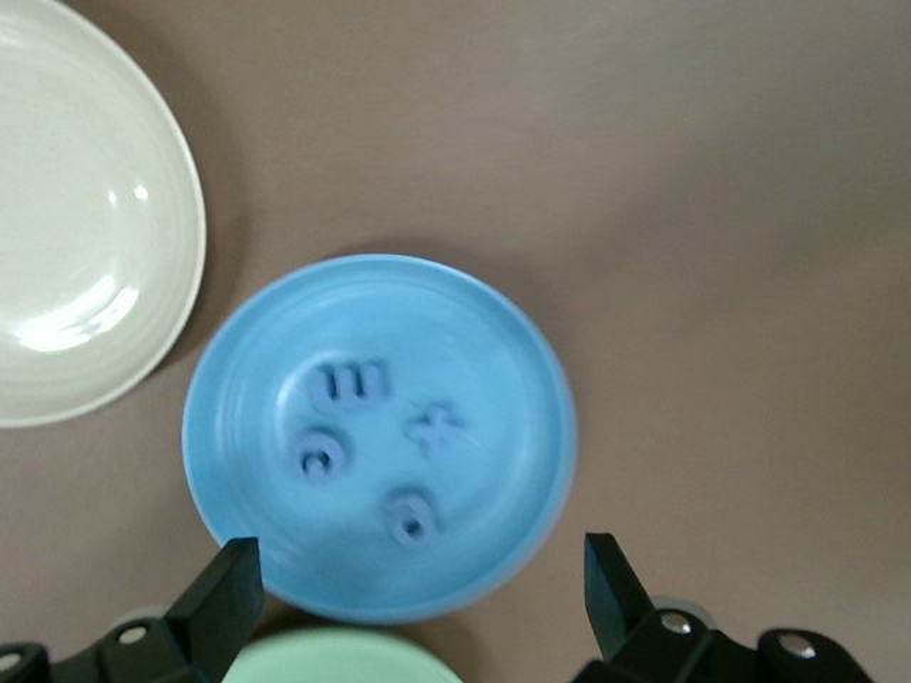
How far should the hand move laterally to line up with the blue plate located at (380, 420)?
Looks like 3.1cm to the left.
I'm trying to aim at the green plate located at (328, 655) — tell me the sideways and up/down shift.
Translate 6.4cm to the left and 13.8cm down.
Robot, how far forward along the approach axis is the blue plate located at (380, 420) from your fingertips?
The blue plate located at (380, 420) is 14.0cm ahead.
